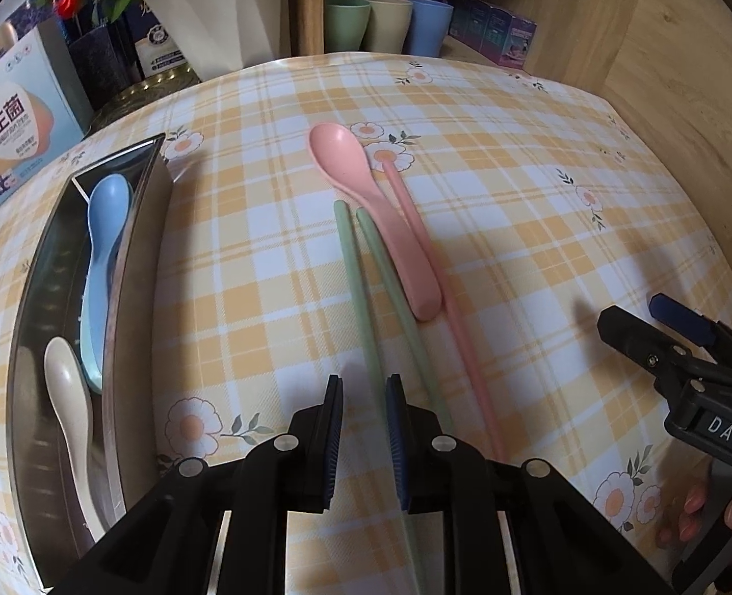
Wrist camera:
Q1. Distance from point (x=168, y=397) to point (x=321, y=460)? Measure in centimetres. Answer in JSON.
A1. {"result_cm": 10.0}

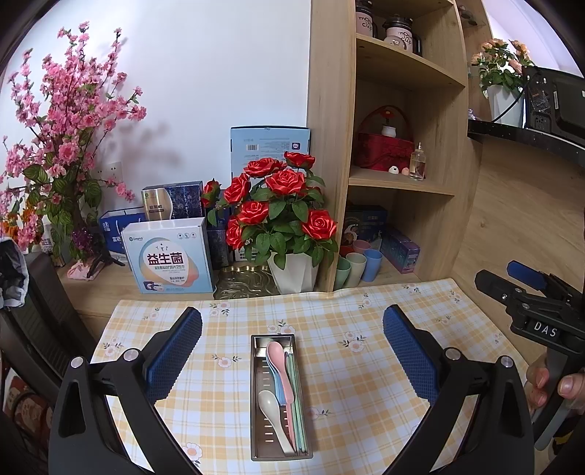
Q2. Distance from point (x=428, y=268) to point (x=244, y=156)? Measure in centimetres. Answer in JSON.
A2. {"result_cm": 79.0}

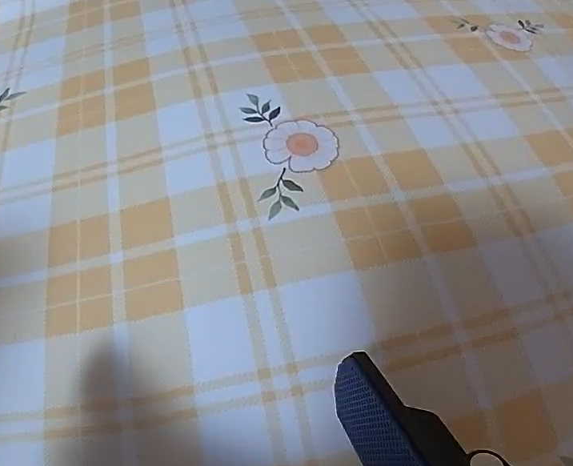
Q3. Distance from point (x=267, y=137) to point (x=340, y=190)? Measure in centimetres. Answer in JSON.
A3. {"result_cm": 4.0}

